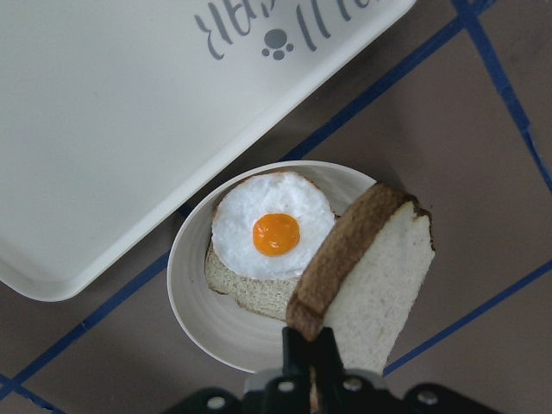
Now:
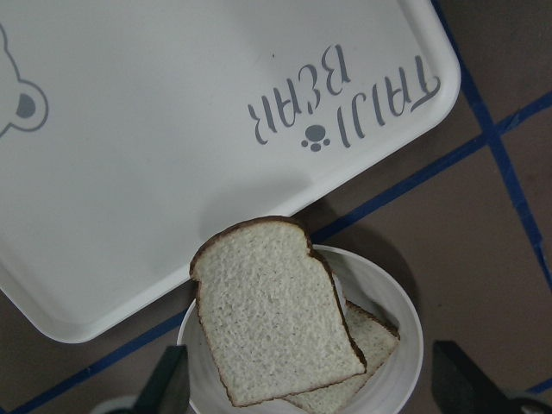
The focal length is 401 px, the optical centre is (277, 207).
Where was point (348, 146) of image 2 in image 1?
[313, 49]
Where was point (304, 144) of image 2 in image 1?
[265, 53]
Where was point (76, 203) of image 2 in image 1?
[29, 153]
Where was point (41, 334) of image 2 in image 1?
[26, 296]
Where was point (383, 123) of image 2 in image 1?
[349, 18]
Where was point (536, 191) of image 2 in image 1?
[519, 73]
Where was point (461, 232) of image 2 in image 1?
[444, 129]
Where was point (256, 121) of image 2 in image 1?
[207, 33]
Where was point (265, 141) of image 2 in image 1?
[221, 56]
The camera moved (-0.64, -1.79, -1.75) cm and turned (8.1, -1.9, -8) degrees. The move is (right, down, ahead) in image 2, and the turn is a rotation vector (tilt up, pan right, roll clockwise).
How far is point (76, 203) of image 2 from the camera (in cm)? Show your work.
Match in image 1: (29, 153)
Lens distortion: small
With the camera's turn undone = (29, 153) rotated by (-8.1, 1.9, 8) degrees = (56, 178)
Disparity in y = 178 - 203 = -25 px
Pixels from centre = 178 - 207 = -29 px
Depth = (focal length × move down - pixels from centre × move ahead) / disparity = (401 × (-1.79) - (-29) × (-1.75)) / (-25) = (-717.79 - 50.75) / (-25) = -768.54 / (-25) = 30.7 cm
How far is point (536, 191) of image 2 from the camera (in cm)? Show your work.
Match in image 1: (519, 73)
Lens distortion: small
With the camera's turn undone = (519, 73) rotated by (-8.1, 1.9, 8) degrees = (542, 166)
Disparity in y = 166 - 191 = -25 px
Pixels from centre = 166 - 207 = -41 px
Depth = (focal length × move down - pixels from centre × move ahead) / disparity = (401 × (-1.79) - (-41) × (-1.75)) / (-25) = (-717.79 - 71.75) / (-25) = -789.54 / (-25) = 31.6 cm
